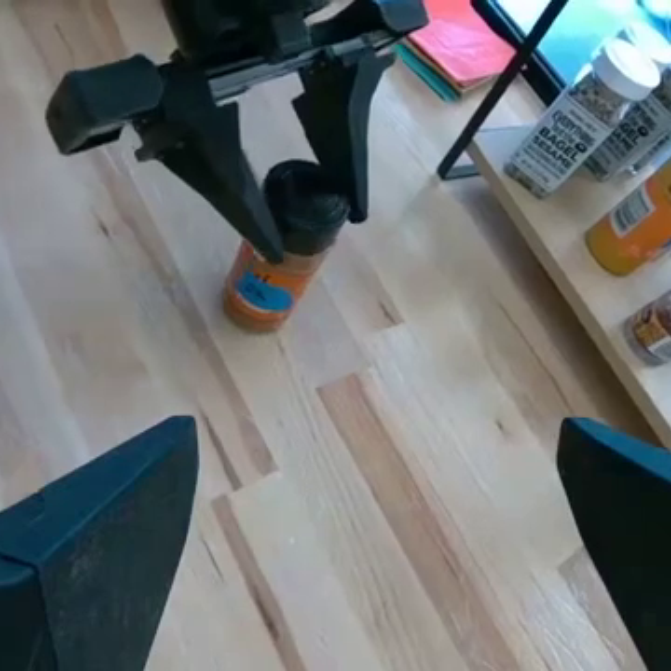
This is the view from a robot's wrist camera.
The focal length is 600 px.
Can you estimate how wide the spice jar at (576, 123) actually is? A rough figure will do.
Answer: The spice jar at (576, 123) is approximately 4 centimetres in width.
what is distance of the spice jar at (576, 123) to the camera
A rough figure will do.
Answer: The camera sees the spice jar at (576, 123) at a depth of 41 centimetres.
